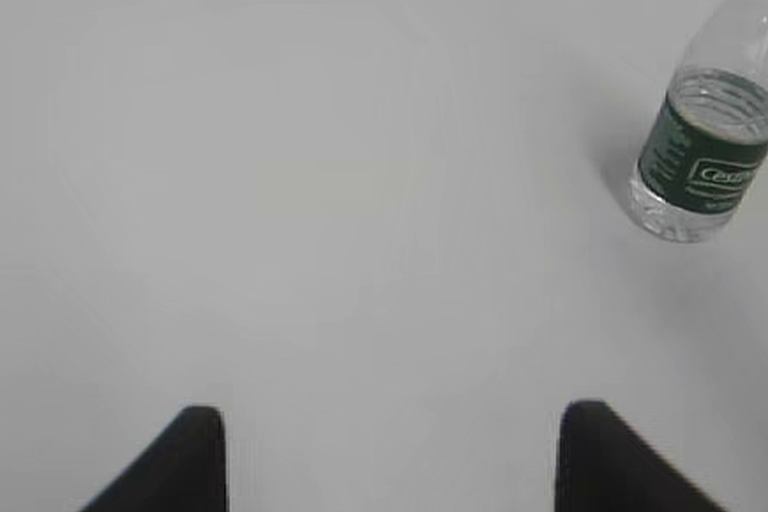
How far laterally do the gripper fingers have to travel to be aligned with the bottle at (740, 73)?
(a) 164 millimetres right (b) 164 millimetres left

a

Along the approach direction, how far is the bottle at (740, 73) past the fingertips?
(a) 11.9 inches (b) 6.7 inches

a

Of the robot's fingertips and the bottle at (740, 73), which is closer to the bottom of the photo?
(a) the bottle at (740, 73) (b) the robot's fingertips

b

